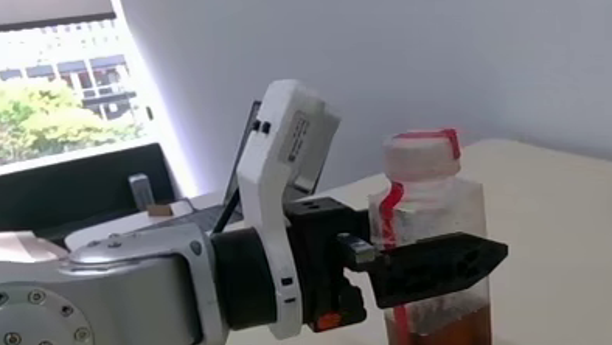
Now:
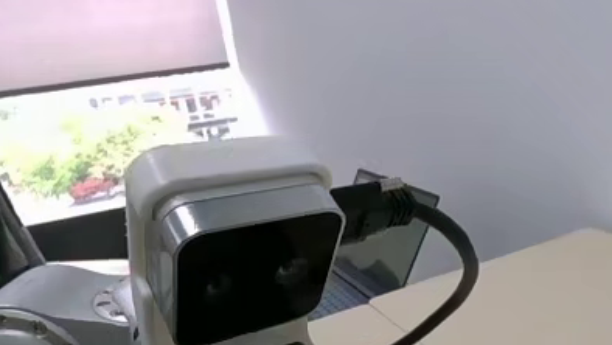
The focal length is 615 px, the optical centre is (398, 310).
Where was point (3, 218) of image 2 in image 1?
out of view
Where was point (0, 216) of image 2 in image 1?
out of view
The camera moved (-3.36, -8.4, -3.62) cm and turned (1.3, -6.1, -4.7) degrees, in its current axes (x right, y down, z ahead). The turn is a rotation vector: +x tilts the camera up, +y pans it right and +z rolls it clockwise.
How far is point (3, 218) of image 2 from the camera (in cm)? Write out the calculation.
Match in image 1: out of view, so can't triangulate
Estimated depth ~ 119.8 cm
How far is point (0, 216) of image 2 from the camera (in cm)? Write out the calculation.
Match in image 1: out of view, so can't triangulate
Estimated depth ~ 119.1 cm
